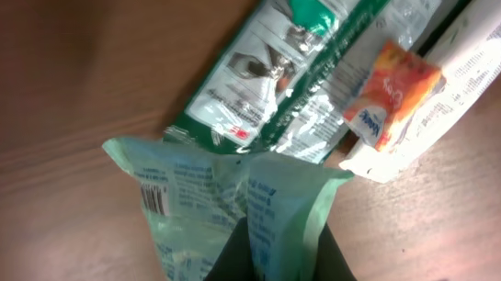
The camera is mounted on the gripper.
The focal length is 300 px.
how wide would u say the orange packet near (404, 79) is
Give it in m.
Approximately 0.043m.
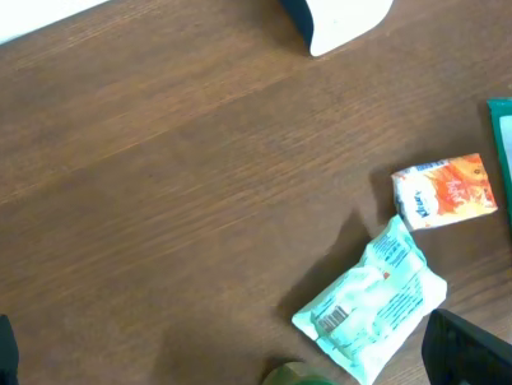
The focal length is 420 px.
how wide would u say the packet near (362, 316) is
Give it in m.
Approximately 0.068m.
